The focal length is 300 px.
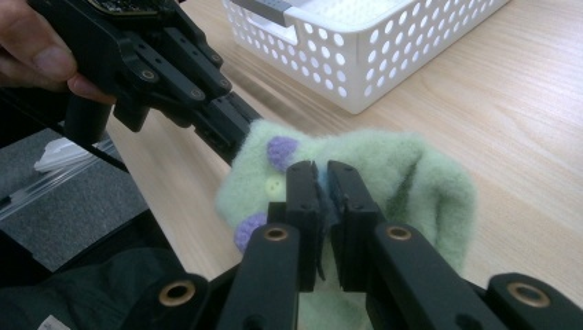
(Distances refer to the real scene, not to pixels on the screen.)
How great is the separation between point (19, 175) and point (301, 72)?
1.410 metres

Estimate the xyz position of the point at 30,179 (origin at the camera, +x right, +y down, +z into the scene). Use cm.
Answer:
(-100.6, 5.6, 114.8)

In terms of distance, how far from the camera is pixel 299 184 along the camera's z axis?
87mm

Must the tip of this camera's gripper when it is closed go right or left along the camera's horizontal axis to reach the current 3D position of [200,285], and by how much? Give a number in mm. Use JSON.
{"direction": "left", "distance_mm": 26}

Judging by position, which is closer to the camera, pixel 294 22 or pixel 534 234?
pixel 534 234

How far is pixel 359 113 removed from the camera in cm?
25.2

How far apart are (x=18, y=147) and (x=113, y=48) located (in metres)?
1.589

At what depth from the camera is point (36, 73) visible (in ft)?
0.515

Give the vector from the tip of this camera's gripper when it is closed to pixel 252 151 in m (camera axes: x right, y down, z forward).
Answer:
(-0.026, -0.012, 0.023)

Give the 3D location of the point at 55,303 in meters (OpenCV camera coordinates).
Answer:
(-0.215, 0.127, 0.271)

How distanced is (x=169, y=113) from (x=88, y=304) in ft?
0.814

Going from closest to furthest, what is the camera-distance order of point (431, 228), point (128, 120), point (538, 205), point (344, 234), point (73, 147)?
1. point (344, 234)
2. point (431, 228)
3. point (128, 120)
4. point (538, 205)
5. point (73, 147)

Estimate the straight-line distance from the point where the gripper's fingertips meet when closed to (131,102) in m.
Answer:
0.094

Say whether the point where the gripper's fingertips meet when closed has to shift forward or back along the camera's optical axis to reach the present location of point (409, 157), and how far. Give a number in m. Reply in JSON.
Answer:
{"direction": "back", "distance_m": 0.018}

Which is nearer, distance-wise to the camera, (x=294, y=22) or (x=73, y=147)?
(x=294, y=22)

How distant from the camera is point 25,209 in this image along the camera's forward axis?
1062mm

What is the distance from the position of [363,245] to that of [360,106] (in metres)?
0.189

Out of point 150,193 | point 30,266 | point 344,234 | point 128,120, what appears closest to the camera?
point 344,234

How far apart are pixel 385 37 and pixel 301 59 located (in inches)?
2.95

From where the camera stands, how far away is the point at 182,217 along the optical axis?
21.8 cm

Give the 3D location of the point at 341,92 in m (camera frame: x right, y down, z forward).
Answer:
(0.042, -0.059, 0.245)

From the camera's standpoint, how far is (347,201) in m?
0.078

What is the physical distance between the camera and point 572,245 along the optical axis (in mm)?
168

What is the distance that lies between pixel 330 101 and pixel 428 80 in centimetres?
9.1

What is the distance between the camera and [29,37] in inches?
5.04

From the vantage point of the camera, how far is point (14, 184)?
3.754 ft

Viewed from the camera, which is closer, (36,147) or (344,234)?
(344,234)
